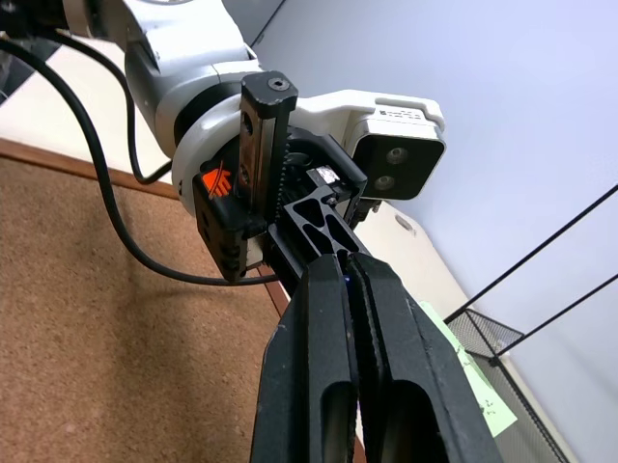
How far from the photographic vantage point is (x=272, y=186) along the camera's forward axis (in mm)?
115

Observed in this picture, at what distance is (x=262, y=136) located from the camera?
0.102 metres

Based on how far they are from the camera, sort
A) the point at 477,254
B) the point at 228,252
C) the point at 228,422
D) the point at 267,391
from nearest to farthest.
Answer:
the point at 267,391, the point at 228,252, the point at 228,422, the point at 477,254

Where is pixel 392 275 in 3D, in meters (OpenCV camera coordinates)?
(0.019, 0.009, 0.084)

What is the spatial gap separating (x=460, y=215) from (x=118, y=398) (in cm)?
80.3

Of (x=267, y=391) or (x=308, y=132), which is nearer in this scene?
(x=267, y=391)

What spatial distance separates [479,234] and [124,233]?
0.742m

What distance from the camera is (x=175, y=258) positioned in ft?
0.911

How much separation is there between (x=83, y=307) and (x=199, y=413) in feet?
0.278

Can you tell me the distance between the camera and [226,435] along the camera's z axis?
20.6cm

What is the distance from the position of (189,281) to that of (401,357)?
0.733 feet

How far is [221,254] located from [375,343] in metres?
0.074

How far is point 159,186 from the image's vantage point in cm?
32.1

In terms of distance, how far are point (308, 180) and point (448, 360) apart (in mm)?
83

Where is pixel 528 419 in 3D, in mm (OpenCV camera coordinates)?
(298, 249, 502)

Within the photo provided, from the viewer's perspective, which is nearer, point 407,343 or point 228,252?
point 407,343

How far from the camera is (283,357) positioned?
0.067 metres

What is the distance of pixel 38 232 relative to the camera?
216 millimetres

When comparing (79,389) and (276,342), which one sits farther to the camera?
(79,389)

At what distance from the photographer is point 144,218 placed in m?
0.285

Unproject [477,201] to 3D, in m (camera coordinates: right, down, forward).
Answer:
(0.374, -0.068, 0.819)

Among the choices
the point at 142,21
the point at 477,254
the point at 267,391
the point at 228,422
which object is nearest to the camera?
the point at 267,391

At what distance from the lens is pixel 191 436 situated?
193 mm
